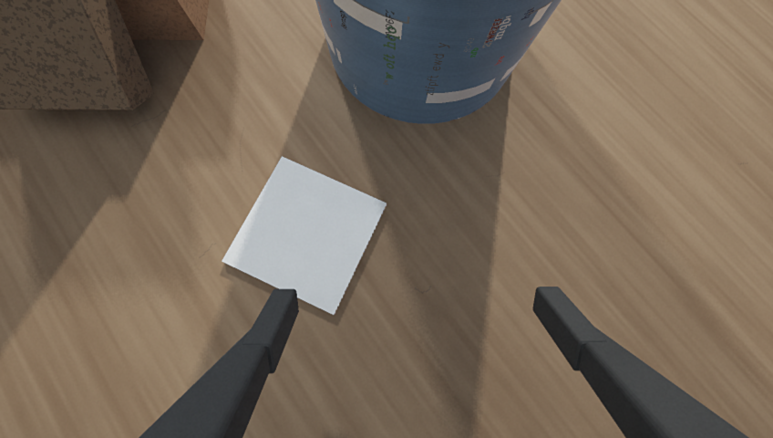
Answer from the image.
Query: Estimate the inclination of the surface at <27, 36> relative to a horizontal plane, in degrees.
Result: 54
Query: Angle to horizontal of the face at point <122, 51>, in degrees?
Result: 90
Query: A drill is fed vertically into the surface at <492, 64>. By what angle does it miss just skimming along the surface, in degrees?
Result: 3
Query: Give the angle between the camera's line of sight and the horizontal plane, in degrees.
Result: 76
